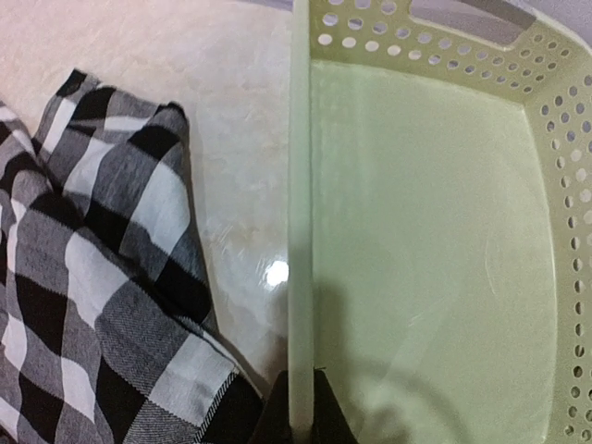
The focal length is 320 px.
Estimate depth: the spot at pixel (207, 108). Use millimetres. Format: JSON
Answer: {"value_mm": 198}
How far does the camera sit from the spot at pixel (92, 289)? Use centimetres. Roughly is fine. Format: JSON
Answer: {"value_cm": 13}
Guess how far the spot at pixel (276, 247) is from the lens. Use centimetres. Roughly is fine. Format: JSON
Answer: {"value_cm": 18}
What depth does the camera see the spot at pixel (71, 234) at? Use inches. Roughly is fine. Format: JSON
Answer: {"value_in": 5}
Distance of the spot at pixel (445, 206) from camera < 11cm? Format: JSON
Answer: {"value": false}
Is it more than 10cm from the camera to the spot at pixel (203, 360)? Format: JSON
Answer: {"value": true}
